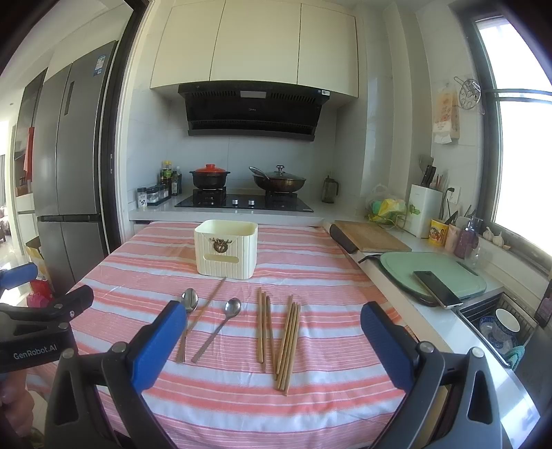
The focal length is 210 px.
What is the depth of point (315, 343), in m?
0.36
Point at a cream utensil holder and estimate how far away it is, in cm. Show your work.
Pixel: (225, 244)
Edges: (194, 247), (256, 251)
Apparent span = sqrt((256 - 194)^2 + (251 - 247)^2) = 62 px
Actual span: about 16.4 cm
Distance = focal length * actual span / apparent span = 210 * 16.4 / 62 = 55.5 cm
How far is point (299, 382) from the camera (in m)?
0.27
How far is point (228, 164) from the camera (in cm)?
143.9
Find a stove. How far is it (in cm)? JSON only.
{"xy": [217, 198], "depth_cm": 119.7}
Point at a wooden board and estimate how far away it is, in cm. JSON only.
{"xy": [368, 237], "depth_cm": 72.3}
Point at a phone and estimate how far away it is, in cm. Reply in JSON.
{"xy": [432, 283], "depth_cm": 40.9}
